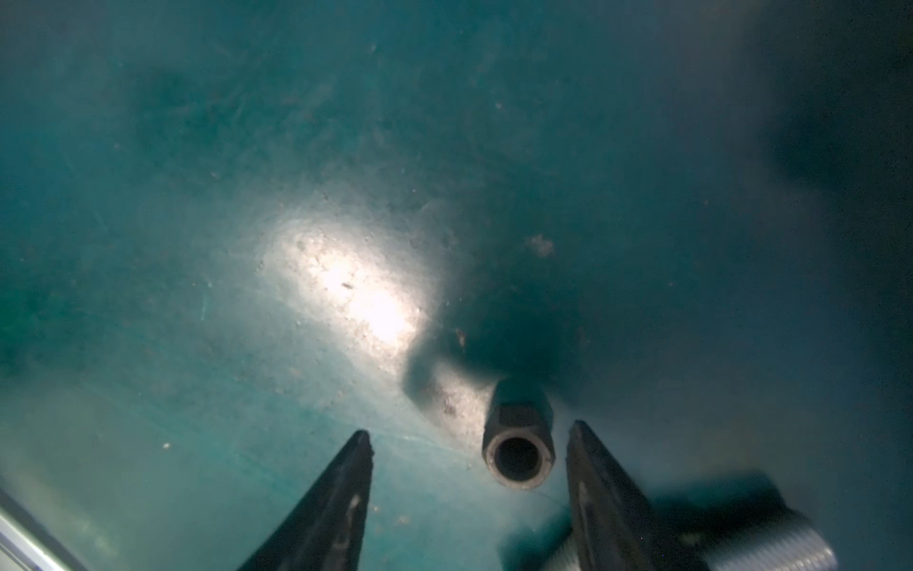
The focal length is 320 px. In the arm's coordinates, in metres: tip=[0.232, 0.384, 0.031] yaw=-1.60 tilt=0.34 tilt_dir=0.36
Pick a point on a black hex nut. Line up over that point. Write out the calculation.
Black hex nut: at (519, 445)
Spot straight below the gripper: (463, 420)
Gap right in the image: about 0.018 m
Gap up in the image: about -0.001 m
Image right, in the arm's axes = (cos(yaw), sin(yaw)) = (cos(-1.60), sin(-1.60)) = (-0.029, -1.000)
Image up, in the arm's axes = (-sin(yaw), cos(yaw)) = (1.000, -0.029)
Move = gap right * image right + gap up * image up = 0.018 * (-0.029, -1.000) + (-0.001) * (1.000, -0.029) = (-0.002, -0.018) m
Goal = tip + move = (0.232, 0.384) + (-0.002, -0.018) = (0.230, 0.366) m
Length of the move = sqrt((-0.002)^2 + (-0.018)^2) = 0.018 m
Lined up before the move (within 0.02 m)? 0.018 < 0.02, so yes
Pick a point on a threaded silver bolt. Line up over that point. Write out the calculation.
Threaded silver bolt: at (771, 544)
Spot straight below the gripper: (463, 420)
Gap right in the image: about 0.092 m
Gap up in the image: about -0.022 m
Image right, in the arm's axes = (cos(yaw), sin(yaw)) = (cos(-1.60), sin(-1.60)) = (-0.029, -1.000)
Image up, in the arm's axes = (-sin(yaw), cos(yaw)) = (1.000, -0.029)
Move = gap right * image right + gap up * image up = 0.092 * (-0.029, -1.000) + (-0.022) * (1.000, -0.029) = (-0.025, -0.091) m
Goal = tip + move = (0.232, 0.384) + (-0.025, -0.091) = (0.207, 0.293) m
Length of the move = sqrt((-0.025)^2 + (-0.091)^2) = 0.094 m
Lined up before the move (within 0.02 m)? 0.094 >= 0.02, so no
